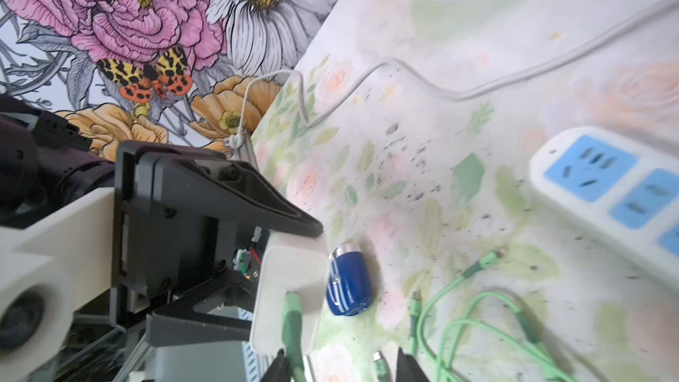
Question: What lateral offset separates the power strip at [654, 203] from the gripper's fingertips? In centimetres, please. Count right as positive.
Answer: 17.5

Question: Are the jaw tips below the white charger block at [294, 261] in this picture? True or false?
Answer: true

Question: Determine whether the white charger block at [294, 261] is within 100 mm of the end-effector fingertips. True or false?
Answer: true

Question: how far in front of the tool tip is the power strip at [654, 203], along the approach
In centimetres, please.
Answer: 7.6

